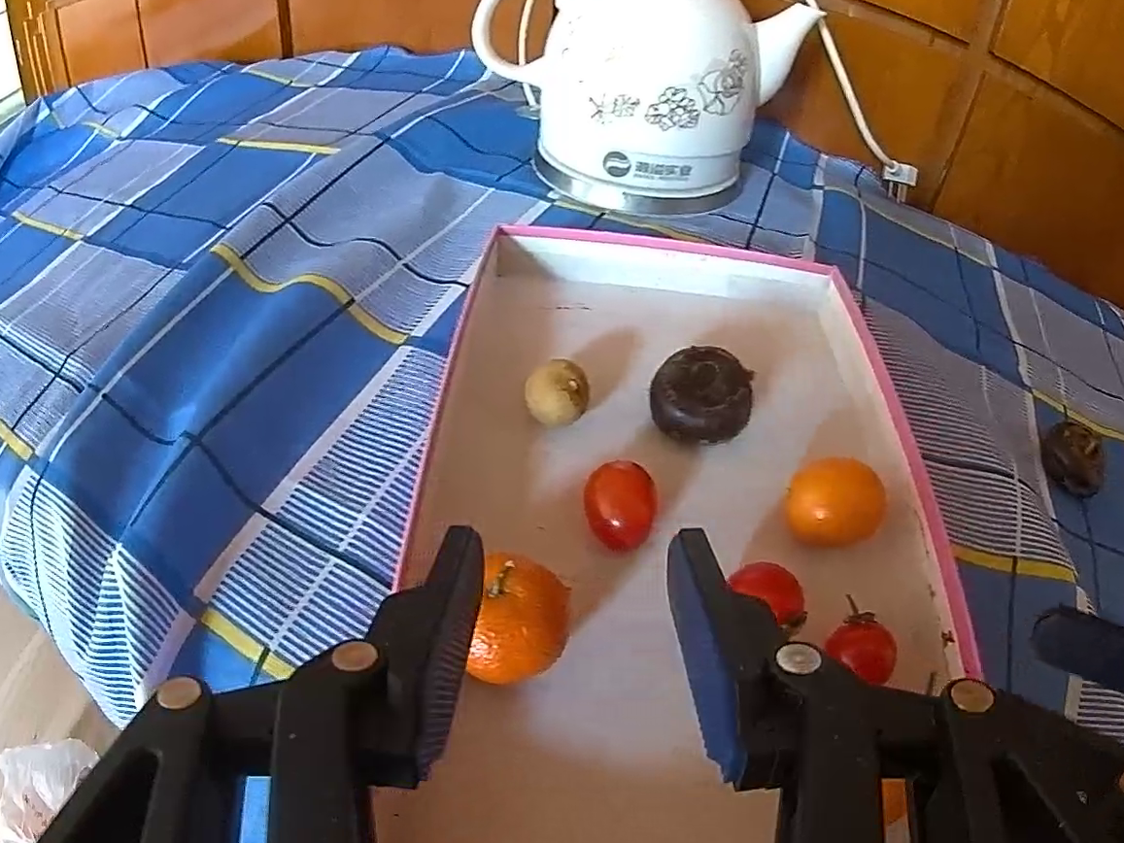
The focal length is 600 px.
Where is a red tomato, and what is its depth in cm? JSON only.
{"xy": [622, 505], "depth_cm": 19.9}
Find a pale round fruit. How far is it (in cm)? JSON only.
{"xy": [556, 391], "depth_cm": 23.1}
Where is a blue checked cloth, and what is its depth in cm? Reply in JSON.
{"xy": [187, 291], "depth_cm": 26.9}
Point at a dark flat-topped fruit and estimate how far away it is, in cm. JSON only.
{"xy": [700, 391], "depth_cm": 23.4}
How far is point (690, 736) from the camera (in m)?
0.162
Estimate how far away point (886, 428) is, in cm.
23.4
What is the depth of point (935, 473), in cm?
24.9
